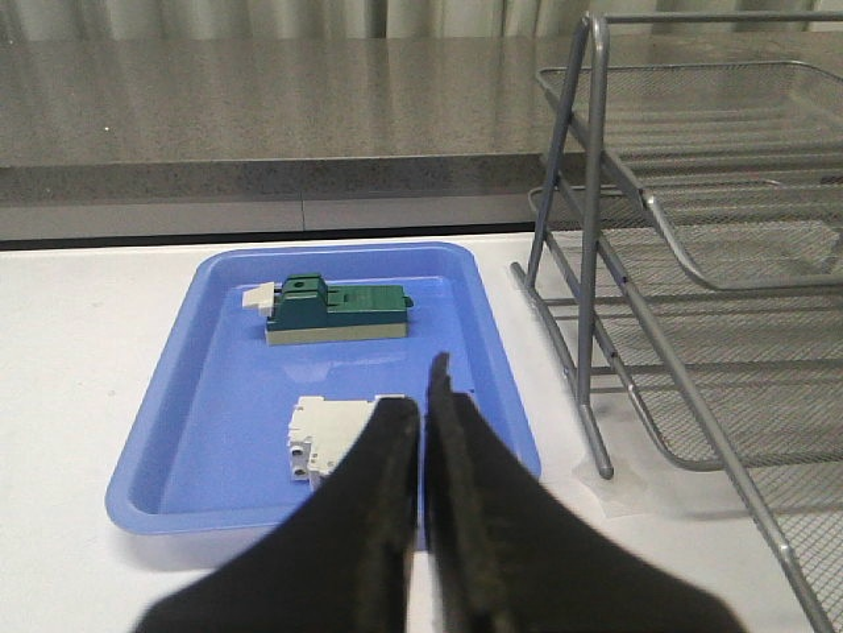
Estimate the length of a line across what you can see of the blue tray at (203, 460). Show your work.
Physical size ≈ 26.5 cm
Edges: (140, 409), (499, 341)
Apparent size = √((499 - 140)² + (409 - 341)²) = 365 px
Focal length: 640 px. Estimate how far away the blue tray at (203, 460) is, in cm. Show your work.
Depth = focal length × physical size / apparent size = 640 × 26.5 / 365 = 46.5 cm
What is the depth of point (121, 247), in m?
0.705
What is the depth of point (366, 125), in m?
0.759
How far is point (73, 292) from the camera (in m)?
0.626
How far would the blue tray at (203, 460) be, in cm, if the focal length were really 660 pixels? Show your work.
Depth = focal length × physical size / apparent size = 660 × 26.5 / 365 = 47.9 cm
